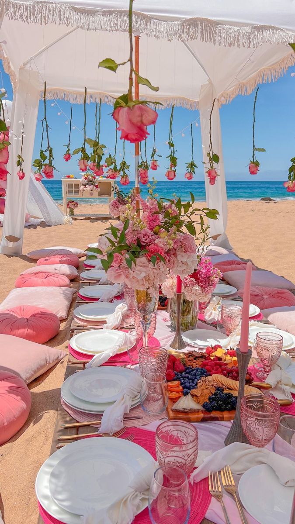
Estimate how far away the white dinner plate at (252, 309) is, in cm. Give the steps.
Edges: (219, 303), (259, 313)
Real span: about 25.4 cm
Span in the image = sqrt((259 - 219)^2 + (313 - 303)^2) = 41 px
Focal length: about 370 px
Depth = focal length * real span / span in the image = 370 * 25.4 / 41 = 229.2 cm
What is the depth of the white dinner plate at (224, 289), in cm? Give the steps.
Edges: (213, 290), (237, 291)
Real span: about 16.8 cm
Span in the image = sqrt((237 - 213)^2 + (291 - 290)^2) = 24 px
Depth = focal length * real span / span in the image = 370 * 16.8 / 24 = 259.0 cm
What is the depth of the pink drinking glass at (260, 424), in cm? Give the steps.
Edges: (260, 394), (260, 447)
Real span: about 13.6 cm
Span in the image = 447 - 394 = 53 px
Depth = focal length * real span / span in the image = 370 * 13.6 / 53 = 94.9 cm
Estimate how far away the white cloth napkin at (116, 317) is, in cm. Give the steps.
Edges: (122, 303), (109, 329)
Real span: about 15.6 cm
Span in the image = sqrt((122 - 109)^2 + (329 - 303)^2) = 29 px
Depth = focal length * real span / span in the image = 370 * 15.6 / 29 = 199.0 cm
